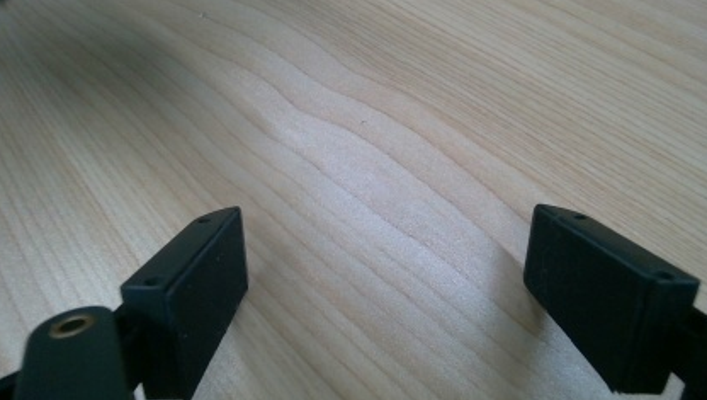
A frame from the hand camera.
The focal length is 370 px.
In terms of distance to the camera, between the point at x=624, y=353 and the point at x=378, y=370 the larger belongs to the point at x=378, y=370.
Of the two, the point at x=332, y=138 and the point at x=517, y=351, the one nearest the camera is the point at x=517, y=351.
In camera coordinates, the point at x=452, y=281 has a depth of 102 mm.
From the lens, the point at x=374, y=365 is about 92 mm away.
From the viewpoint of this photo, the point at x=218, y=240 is 74 mm away.
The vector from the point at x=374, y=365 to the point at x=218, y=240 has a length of 49 mm.
